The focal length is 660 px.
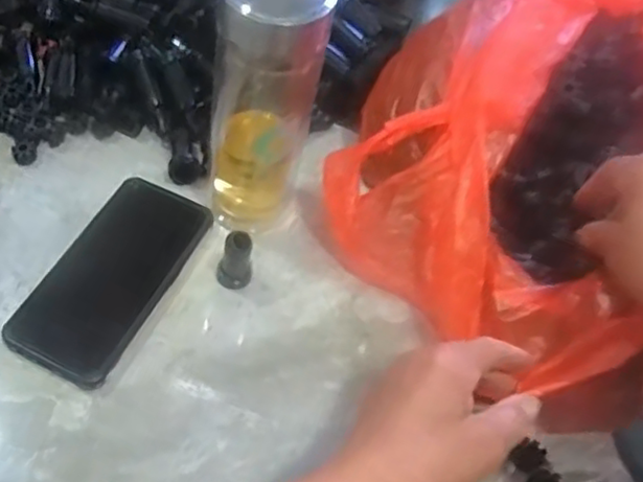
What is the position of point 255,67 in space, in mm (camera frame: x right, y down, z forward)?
(-42, -101, 405)

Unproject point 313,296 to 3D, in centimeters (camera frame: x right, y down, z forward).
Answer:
(-0.8, 4.1, 47.4)

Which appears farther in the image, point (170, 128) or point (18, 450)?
point (170, 128)

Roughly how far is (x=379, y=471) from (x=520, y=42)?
30.0 centimetres

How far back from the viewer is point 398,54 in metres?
0.558

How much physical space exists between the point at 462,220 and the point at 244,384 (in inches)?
6.82

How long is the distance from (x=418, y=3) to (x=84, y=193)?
0.324m

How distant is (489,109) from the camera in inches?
17.94

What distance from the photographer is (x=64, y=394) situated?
39.1cm

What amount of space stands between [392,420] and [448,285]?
0.135 metres

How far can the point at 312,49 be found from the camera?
15.68 inches

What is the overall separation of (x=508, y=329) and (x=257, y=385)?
0.533ft

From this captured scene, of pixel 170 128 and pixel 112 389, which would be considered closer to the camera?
pixel 112 389

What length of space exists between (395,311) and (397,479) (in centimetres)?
17.5

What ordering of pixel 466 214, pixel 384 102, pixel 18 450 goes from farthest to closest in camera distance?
1. pixel 384 102
2. pixel 466 214
3. pixel 18 450

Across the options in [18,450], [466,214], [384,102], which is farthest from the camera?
[384,102]

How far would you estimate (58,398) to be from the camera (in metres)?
0.389

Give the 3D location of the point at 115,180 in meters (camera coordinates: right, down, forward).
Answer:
(-0.162, -0.046, 0.504)

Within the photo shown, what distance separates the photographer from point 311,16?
1.252ft

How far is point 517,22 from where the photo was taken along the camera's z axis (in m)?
0.485

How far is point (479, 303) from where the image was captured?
1.422 feet

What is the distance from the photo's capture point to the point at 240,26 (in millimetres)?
384

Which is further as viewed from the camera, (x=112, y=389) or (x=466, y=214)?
(x=466, y=214)
